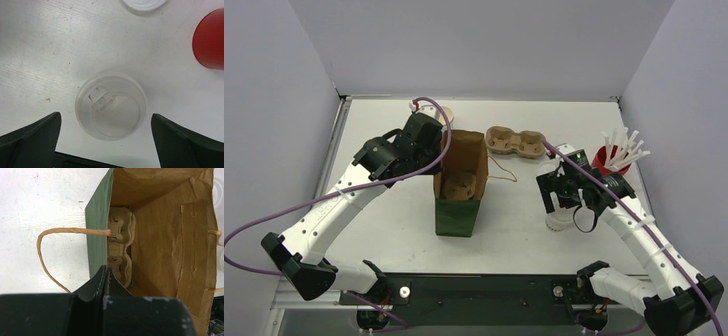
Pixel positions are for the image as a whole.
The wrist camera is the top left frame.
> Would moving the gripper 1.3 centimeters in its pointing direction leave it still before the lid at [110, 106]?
yes
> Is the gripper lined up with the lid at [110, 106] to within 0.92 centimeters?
no
